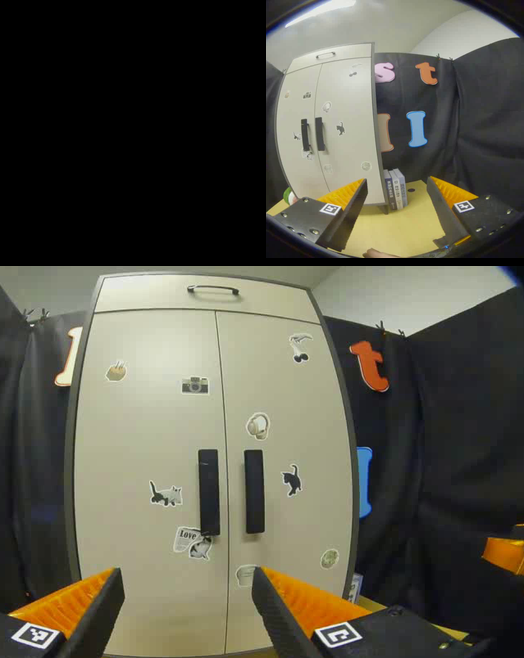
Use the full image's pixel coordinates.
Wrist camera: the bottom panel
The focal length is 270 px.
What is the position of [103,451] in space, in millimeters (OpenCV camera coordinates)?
(-237, -18, 343)

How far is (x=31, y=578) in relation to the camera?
22.31 inches

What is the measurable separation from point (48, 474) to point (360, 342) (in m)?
1.248

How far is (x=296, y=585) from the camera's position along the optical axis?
12.4 centimetres

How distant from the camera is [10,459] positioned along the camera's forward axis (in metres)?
0.579

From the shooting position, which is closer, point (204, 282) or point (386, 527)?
point (204, 282)

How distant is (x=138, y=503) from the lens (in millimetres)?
355

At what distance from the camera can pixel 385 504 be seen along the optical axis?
2.754 ft

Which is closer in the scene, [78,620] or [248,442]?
[78,620]

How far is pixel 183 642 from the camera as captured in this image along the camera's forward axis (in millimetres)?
354

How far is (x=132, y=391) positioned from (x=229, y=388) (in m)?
0.161

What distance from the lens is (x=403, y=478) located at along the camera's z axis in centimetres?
81.5

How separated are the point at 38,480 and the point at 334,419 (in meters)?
0.888

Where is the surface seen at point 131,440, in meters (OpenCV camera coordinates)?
(-0.196, -0.037, 0.360)

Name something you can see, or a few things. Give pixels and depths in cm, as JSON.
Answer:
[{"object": "beige double-door shoe cabinet", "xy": [149, 428], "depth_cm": 37.1}, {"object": "drawer handle", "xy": [213, 288], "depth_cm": 44.3}]

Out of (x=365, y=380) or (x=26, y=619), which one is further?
(x=365, y=380)

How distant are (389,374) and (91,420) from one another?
93.9 centimetres

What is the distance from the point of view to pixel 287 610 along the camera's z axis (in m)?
0.099
